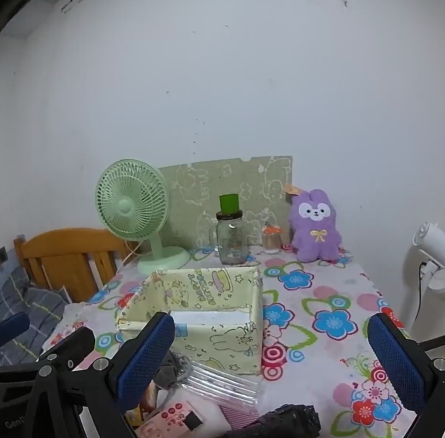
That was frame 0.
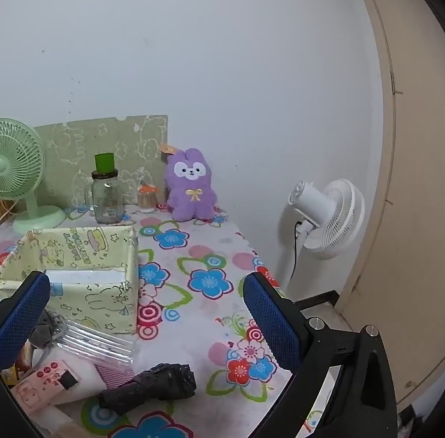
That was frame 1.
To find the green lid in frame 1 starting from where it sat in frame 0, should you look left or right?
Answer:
left
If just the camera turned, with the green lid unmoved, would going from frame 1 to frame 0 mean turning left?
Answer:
yes
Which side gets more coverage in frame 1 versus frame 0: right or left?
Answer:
right
